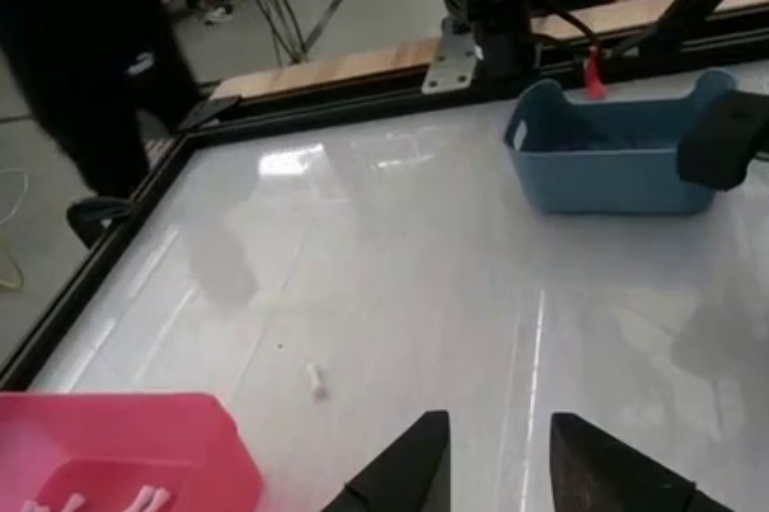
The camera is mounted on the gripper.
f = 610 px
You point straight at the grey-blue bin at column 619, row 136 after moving 13 cm right and 4 cm up.
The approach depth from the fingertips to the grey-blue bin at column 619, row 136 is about 41 cm.
